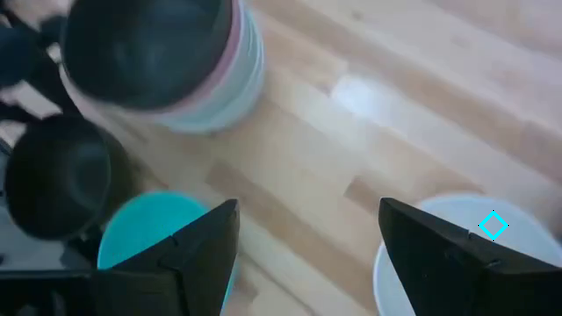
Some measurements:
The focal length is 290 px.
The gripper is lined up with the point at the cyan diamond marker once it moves 0.185m right and 0.092m down.
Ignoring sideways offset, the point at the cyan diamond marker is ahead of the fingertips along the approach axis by 0.126m.
